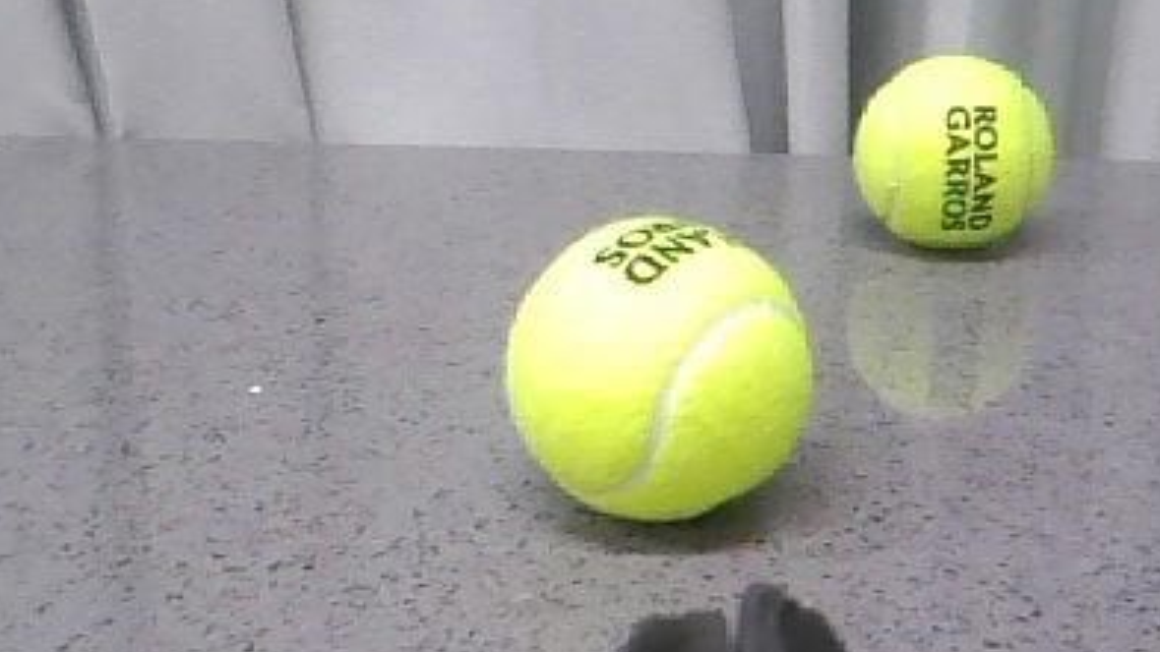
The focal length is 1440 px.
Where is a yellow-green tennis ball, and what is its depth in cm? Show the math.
Pixel: (951, 154)
Edges: (854, 151), (1052, 151)
Span in pixels = 1052 - 854 = 198 px
Actual span ≈ 6.9 cm
Distance = focal length · actual span / span in pixels = 1440 · 6.9 / 198 = 50.2 cm
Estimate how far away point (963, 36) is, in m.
0.635
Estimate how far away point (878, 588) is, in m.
0.306
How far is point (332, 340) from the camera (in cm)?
44.4
